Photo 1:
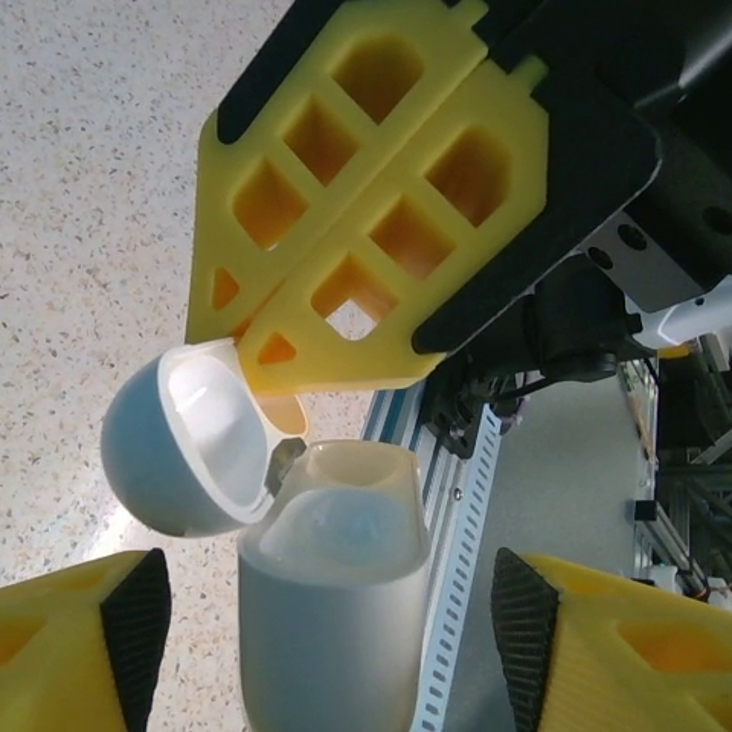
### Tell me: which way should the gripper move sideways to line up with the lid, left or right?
Left.

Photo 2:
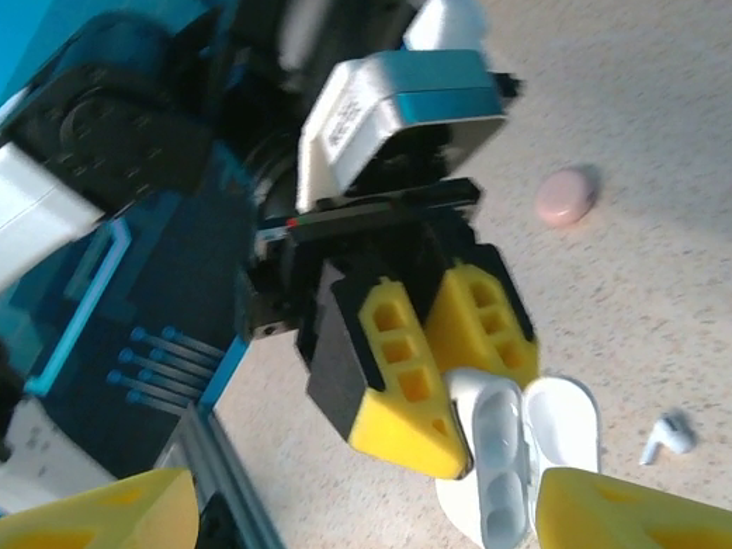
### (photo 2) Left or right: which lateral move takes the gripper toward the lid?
Right.

